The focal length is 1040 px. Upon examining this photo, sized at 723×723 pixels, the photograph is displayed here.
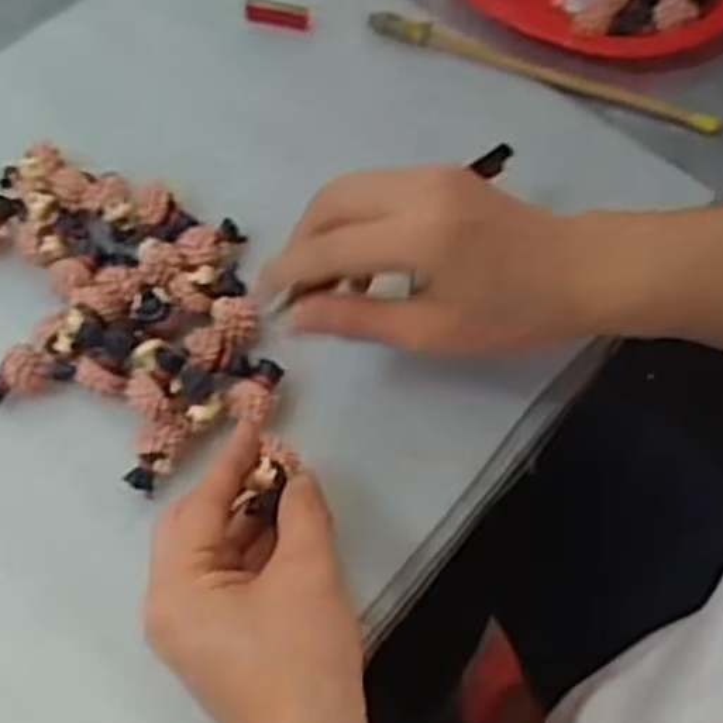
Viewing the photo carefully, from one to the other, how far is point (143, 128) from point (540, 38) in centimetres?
20.7

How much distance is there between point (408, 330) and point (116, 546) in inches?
5.89

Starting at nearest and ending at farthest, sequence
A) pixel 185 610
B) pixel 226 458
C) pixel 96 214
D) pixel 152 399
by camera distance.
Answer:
pixel 185 610 < pixel 226 458 < pixel 152 399 < pixel 96 214

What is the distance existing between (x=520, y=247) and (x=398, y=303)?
50 mm

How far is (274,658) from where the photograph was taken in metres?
0.324

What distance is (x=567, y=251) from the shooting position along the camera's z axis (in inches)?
15.58

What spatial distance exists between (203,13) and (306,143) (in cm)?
8.5

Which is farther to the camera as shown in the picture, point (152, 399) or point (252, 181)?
point (252, 181)

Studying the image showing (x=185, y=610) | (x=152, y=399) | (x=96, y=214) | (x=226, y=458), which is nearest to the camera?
(x=185, y=610)

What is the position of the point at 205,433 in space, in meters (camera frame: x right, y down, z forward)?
(-0.064, 0.029, 0.430)

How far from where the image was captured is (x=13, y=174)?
481 mm

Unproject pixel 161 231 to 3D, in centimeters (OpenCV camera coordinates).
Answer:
(-9.1, -5.9, 47.6)

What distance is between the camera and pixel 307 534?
35.6 cm

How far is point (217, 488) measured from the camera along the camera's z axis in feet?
1.204

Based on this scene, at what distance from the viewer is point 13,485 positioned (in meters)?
0.434

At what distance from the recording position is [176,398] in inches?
16.67

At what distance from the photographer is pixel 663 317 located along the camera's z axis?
0.407m

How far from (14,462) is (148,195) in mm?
130

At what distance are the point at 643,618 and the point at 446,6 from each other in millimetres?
458

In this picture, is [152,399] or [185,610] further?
[152,399]

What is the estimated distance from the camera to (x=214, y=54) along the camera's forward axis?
1.699ft

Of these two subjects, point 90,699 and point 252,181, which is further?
point 252,181

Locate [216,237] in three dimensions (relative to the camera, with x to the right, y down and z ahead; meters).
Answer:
(-0.064, -0.055, 0.462)
